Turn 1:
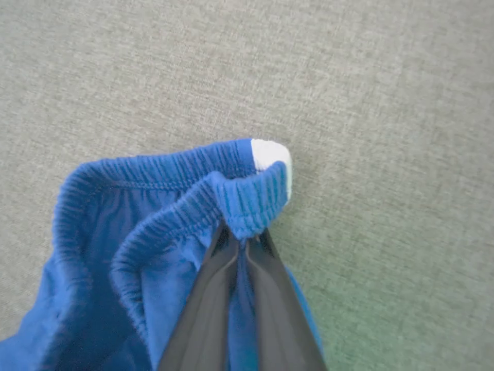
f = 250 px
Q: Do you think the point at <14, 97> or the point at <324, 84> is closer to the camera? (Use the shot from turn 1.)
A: the point at <324, 84>
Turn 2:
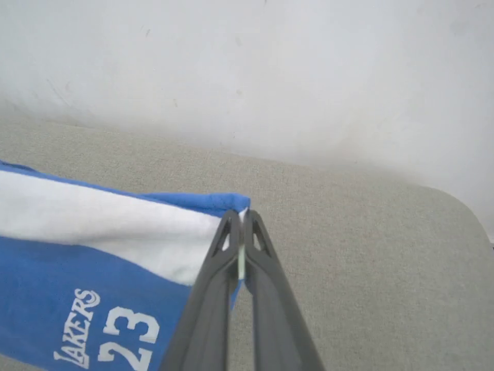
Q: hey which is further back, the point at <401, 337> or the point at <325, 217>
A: the point at <325, 217>
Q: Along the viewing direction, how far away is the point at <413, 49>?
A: 35.2cm
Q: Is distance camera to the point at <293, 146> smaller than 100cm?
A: yes
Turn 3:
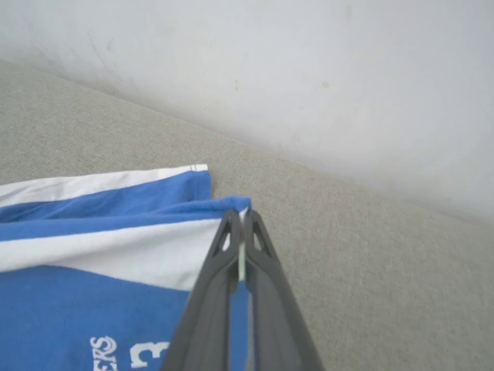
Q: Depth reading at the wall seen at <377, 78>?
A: 32.0cm
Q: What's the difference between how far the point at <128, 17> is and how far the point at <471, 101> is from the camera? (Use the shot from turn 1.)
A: 3.7cm
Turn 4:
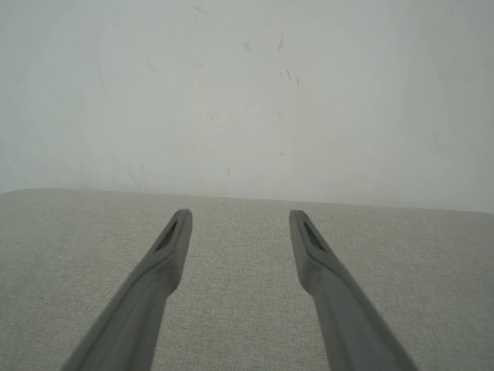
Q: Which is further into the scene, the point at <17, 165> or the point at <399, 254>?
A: the point at <17, 165>
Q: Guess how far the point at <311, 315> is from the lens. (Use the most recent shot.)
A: 24.5cm
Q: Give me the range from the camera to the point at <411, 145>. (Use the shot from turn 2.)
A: 46.3cm
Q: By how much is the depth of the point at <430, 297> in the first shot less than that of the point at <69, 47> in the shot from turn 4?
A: 47.1cm
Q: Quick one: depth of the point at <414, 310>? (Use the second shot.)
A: 28.3cm
